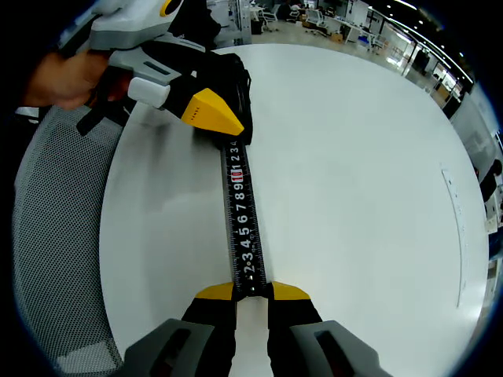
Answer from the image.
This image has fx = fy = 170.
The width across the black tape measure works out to 2.1 centimeters.
